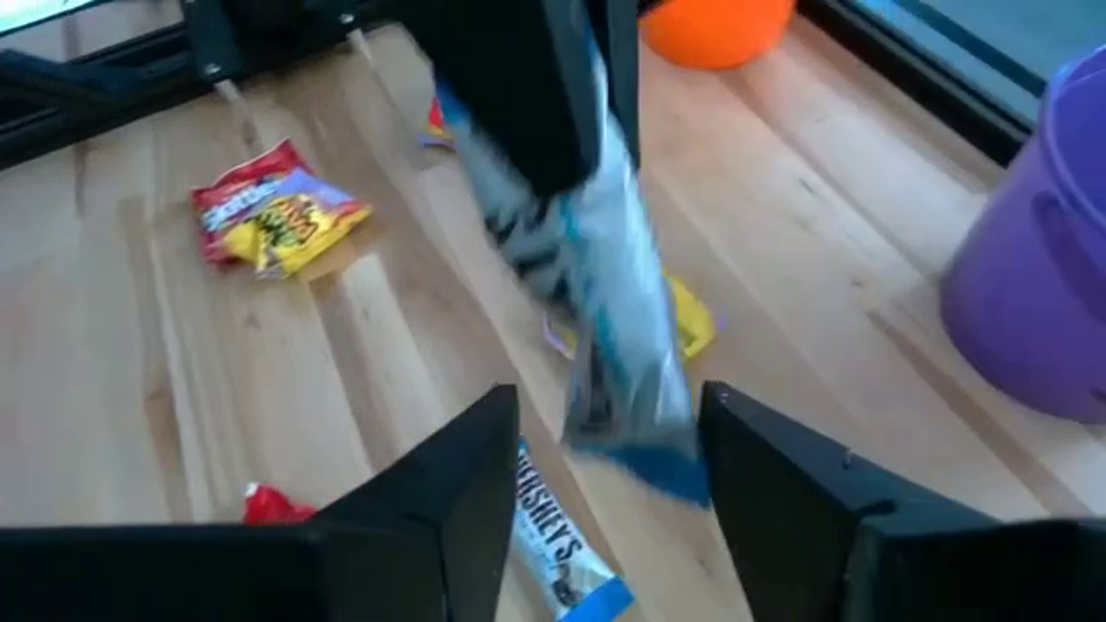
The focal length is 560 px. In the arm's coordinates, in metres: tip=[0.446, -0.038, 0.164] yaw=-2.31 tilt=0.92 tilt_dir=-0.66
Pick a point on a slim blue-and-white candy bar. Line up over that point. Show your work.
Slim blue-and-white candy bar: at (616, 329)
Where the gripper would land: (618, 406)
Error right in the picture ≈ 0.000 m
Error up in the picture ≈ 0.007 m
Picture right, in the arm's axes = (cos(yaw), sin(yaw)) = (cos(-2.31), sin(-2.31)) = (-0.674, -0.739)
Picture up, in the arm's axes = (-sin(yaw), cos(yaw)) = (0.739, -0.674)
Move = error right × picture right + error up × picture up = 0.000 × (-0.674, -0.739) + 0.007 × (0.739, -0.674) = (0.005, -0.005) m
New position = tip + move = (0.446, -0.038) + (0.005, -0.005) = (0.451, -0.043) m
Distance to move = √(0.005² + (-0.005)²) = 0.007 m
Lined up already (within 0.02 m)? 0.007 < 0.02, so yes
